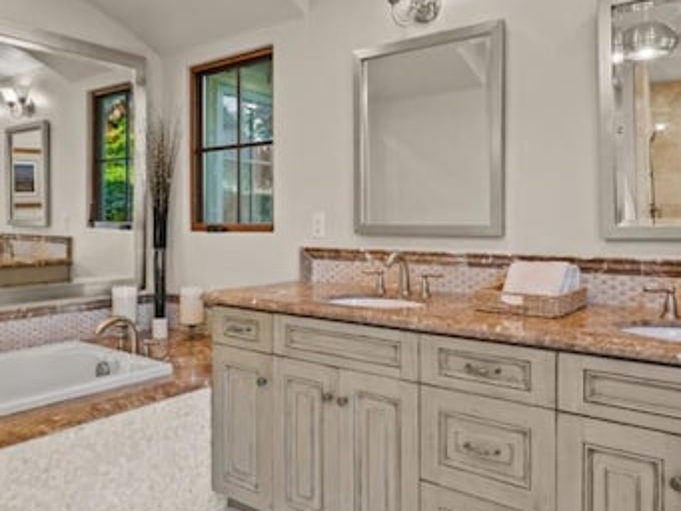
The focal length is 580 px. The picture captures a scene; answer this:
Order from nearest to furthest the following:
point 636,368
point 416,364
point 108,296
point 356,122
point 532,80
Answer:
point 636,368
point 416,364
point 532,80
point 356,122
point 108,296

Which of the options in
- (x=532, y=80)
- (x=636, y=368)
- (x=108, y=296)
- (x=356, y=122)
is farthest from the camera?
(x=108, y=296)

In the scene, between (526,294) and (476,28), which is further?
(476,28)

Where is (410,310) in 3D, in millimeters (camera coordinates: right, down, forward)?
(220, 181, 1967)

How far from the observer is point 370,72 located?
101 inches

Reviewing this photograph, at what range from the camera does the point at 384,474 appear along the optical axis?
1889mm

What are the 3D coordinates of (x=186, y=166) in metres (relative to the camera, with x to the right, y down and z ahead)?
(-0.87, -0.50, 3.16)

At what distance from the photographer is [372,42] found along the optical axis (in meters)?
2.56

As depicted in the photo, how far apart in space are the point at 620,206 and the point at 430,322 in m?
0.79

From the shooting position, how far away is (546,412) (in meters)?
1.60

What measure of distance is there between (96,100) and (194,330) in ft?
4.68

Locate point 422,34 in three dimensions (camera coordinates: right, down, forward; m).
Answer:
(0.32, -0.91, 2.43)

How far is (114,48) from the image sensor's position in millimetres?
3088

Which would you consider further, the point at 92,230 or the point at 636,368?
the point at 92,230

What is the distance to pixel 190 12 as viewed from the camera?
290cm

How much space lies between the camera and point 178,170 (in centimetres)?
320

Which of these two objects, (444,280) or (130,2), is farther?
(130,2)

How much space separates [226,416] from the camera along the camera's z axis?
7.44ft

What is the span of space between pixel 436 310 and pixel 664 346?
0.68 metres

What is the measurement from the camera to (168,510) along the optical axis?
2.11 m

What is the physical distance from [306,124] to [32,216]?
1578 mm

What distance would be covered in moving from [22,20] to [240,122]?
1.18m

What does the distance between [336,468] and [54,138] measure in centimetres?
234
